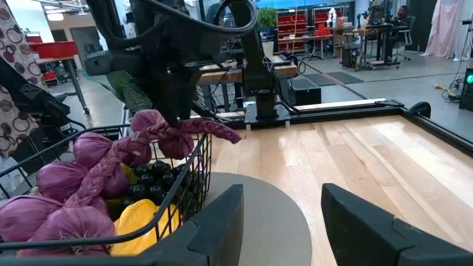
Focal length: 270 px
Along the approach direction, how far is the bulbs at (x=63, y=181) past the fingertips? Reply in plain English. Ignoring sideways offset, the bulbs at (x=63, y=181) is ahead of the fingertips along the gripper's pointing direction by 14.7 cm.
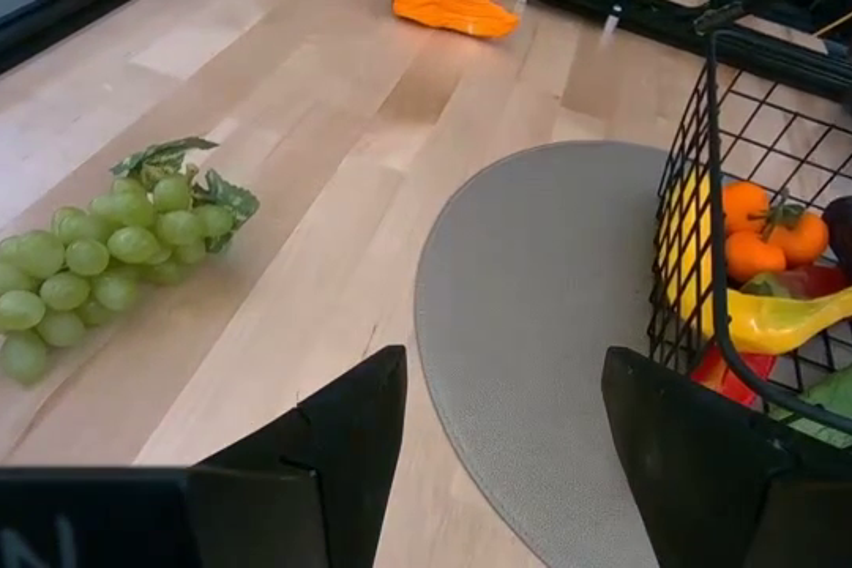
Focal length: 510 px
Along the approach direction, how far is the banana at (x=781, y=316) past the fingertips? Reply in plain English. Ignoring sideways offset, the banana at (x=781, y=316) is ahead of the fingertips along the gripper's pointing direction by 14.7 cm.
